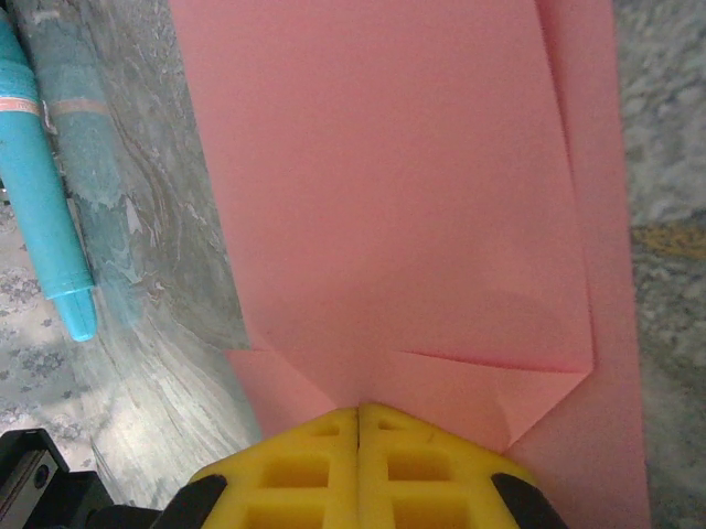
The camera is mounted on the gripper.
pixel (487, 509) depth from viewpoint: 6 cm.
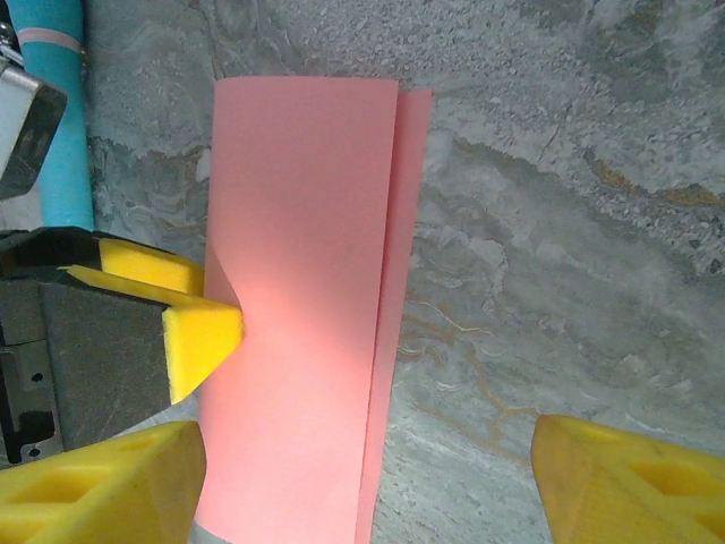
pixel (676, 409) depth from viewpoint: 11 cm.
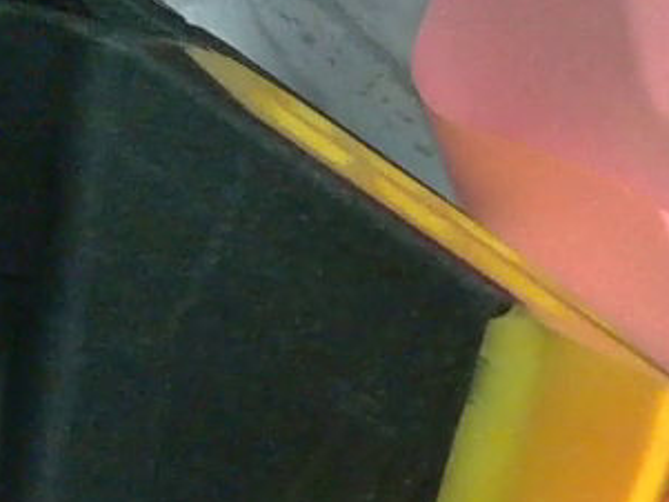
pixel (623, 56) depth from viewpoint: 10 cm.
